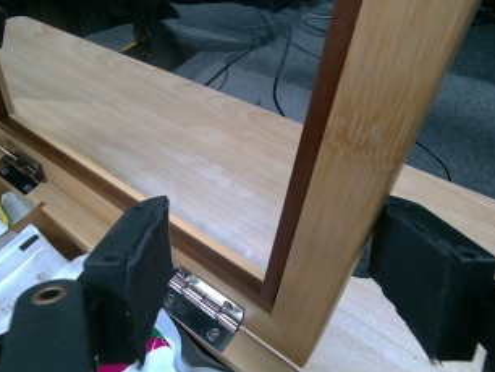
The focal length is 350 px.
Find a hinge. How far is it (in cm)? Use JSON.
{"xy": [196, 303], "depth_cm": 14.5}
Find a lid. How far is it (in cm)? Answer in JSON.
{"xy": [275, 183], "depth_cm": 27.6}
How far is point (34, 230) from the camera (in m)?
0.18
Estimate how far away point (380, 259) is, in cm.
8.8
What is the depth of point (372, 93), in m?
0.06
